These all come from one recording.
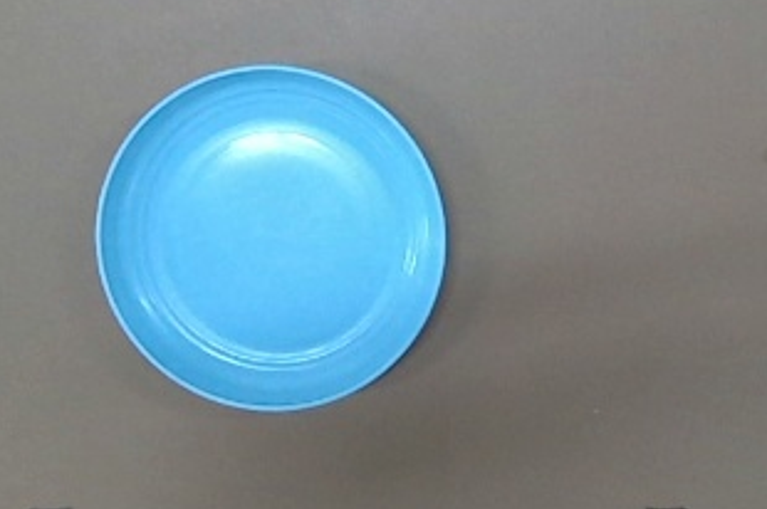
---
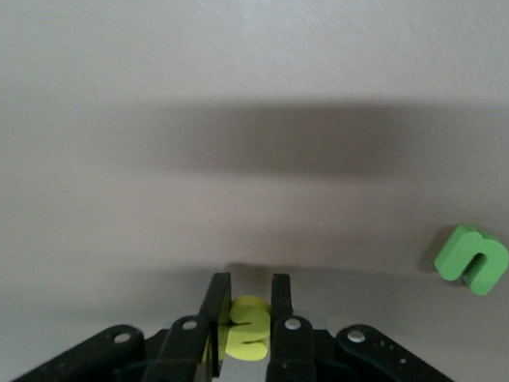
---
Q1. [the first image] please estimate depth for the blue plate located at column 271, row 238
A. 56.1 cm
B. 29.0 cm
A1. A. 56.1 cm

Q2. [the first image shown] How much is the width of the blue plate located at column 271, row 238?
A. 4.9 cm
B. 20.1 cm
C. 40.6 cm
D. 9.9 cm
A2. B. 20.1 cm

